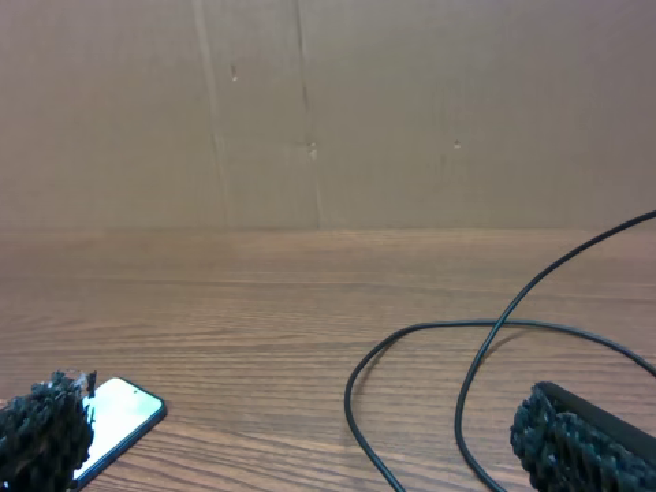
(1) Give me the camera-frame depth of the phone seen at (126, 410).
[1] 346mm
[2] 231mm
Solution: 1
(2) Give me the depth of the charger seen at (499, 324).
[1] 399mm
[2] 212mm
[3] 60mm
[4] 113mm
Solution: 1
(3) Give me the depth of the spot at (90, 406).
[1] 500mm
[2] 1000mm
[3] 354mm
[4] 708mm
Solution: 3
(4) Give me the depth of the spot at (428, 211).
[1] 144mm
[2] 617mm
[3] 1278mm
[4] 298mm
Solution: 2
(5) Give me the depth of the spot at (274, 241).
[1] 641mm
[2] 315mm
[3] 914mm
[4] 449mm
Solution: 1
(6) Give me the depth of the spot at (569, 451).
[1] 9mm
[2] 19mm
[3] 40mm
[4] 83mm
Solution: 4
